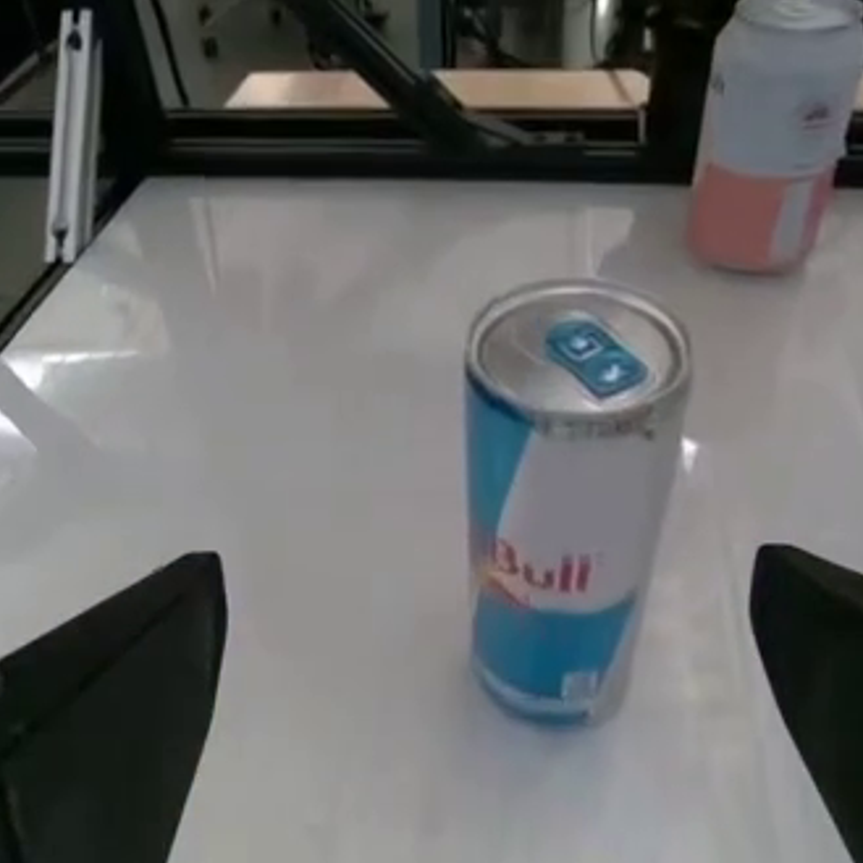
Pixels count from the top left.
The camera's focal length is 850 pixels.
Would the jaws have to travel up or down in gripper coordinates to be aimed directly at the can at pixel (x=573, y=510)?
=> Down.
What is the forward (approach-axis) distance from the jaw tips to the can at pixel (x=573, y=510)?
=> 3.4 inches.
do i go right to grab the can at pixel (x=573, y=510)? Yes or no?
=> Yes.
